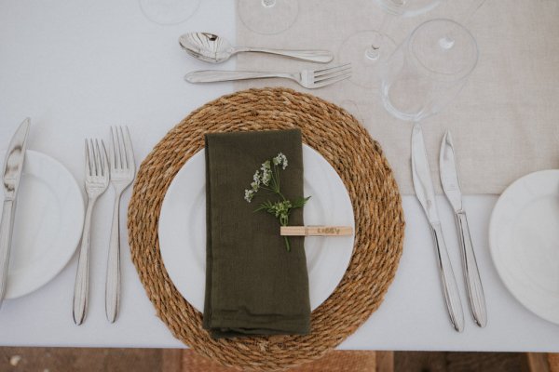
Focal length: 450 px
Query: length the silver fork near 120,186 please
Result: 225 mm.
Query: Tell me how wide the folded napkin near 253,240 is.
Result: 98 mm.
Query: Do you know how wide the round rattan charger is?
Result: 312 mm.
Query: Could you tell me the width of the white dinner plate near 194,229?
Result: 210 mm.
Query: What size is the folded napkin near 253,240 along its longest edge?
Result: 209 mm.
